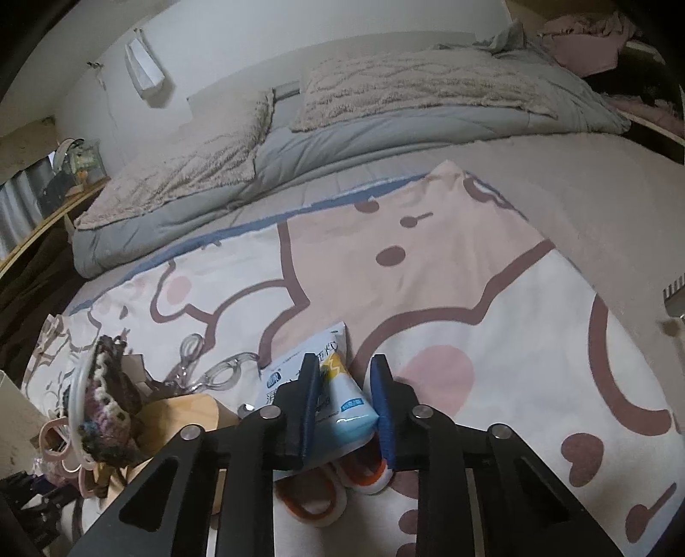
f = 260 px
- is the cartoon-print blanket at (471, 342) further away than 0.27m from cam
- no
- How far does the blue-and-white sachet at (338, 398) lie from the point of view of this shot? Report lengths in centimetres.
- 9.9cm
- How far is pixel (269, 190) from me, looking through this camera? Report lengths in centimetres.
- 55.0cm
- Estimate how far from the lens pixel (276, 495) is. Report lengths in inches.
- 3.6in
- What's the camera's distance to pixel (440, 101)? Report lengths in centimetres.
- 45.0cm
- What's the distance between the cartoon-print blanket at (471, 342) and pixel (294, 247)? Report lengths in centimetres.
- 19.5cm
